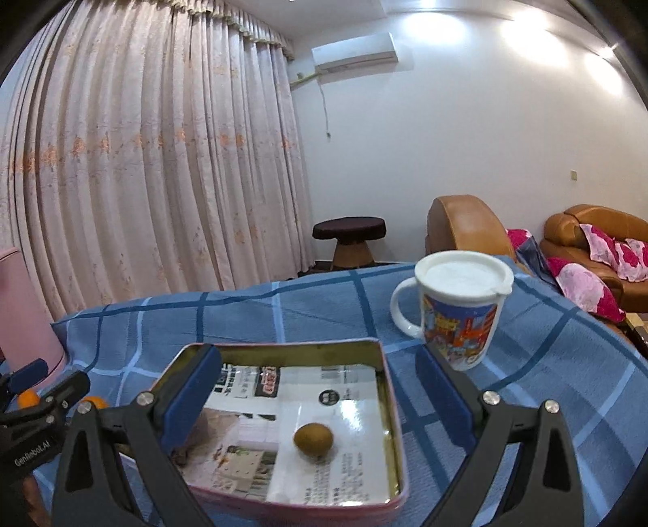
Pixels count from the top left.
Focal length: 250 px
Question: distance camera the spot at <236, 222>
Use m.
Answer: 1.636 m

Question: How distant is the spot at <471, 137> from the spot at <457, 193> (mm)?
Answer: 572 mm

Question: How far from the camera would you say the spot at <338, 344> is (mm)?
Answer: 218 mm

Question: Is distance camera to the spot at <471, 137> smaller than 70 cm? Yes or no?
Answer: No

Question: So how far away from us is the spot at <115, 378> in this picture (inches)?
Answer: 9.2 in

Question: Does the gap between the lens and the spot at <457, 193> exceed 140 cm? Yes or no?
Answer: Yes

